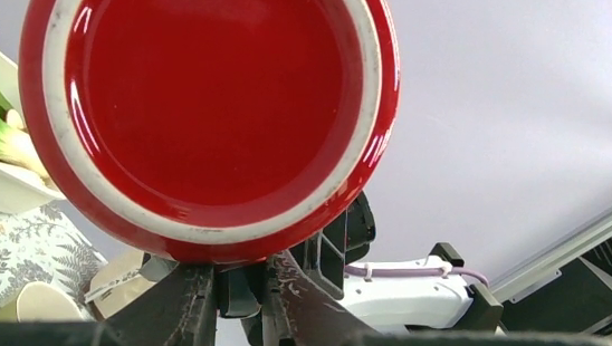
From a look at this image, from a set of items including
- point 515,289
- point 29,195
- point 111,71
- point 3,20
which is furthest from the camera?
point 515,289

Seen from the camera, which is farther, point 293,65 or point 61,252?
point 61,252

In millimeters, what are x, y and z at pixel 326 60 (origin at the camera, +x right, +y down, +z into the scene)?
(4, -25, 111)

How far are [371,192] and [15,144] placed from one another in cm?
57.3

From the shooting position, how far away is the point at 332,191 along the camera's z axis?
108mm

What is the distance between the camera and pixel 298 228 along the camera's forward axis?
109 millimetres

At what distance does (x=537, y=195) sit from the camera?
36.30 inches

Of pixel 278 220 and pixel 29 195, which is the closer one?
pixel 278 220

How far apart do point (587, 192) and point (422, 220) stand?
0.303 m

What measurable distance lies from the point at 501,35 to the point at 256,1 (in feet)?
2.624

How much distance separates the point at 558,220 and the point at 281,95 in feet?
3.157

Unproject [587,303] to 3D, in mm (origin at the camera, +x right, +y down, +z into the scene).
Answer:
(557, 261, 1023)

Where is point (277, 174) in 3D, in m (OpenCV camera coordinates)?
(-0.007, 0.000, 0.112)

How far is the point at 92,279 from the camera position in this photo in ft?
2.222

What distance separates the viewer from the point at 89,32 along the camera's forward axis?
0.326 feet

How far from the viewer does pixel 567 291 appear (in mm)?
1044

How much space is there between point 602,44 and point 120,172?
92.8 cm

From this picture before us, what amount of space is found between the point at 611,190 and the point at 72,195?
3.385ft

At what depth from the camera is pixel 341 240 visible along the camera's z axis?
0.987 feet

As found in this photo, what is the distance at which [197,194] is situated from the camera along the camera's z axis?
4.32 inches

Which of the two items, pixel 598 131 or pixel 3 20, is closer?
pixel 3 20

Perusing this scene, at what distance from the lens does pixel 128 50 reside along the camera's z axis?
103 millimetres

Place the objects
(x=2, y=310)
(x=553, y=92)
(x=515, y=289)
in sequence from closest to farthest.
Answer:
1. (x=2, y=310)
2. (x=553, y=92)
3. (x=515, y=289)
